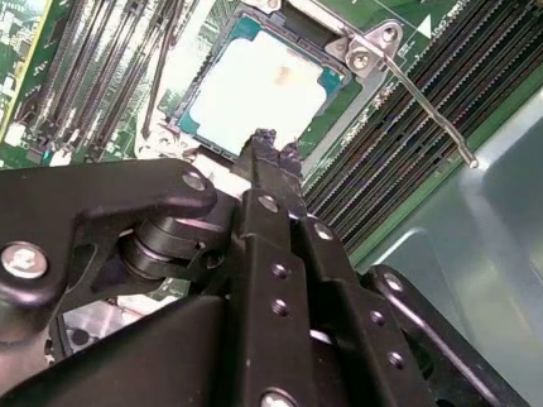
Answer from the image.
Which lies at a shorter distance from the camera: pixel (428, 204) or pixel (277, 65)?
Pixel (277, 65) is nearer.
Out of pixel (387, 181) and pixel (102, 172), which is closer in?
Pixel (102, 172) is the nearer one.
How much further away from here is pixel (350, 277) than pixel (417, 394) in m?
0.034 metres behind.
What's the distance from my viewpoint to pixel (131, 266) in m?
Estimated at 0.107 metres.
